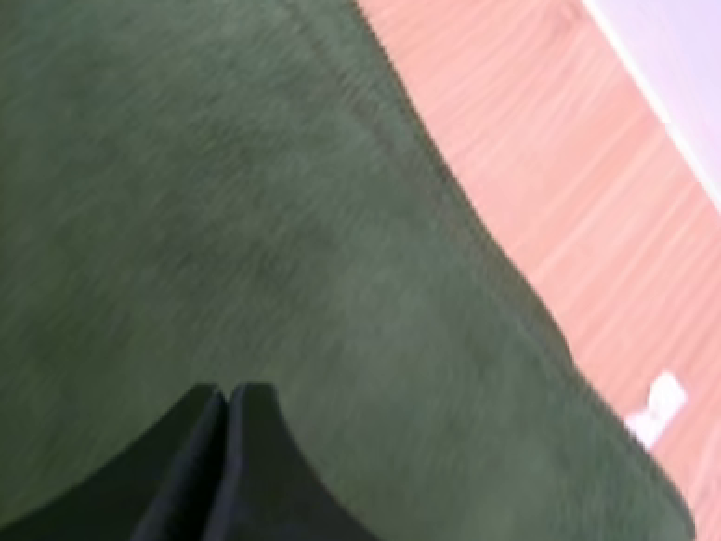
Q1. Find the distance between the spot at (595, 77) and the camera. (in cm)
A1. 23.4

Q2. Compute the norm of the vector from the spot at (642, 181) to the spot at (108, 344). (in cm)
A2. 17.4

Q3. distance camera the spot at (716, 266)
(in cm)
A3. 24.6

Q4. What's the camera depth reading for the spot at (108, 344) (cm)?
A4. 15.0

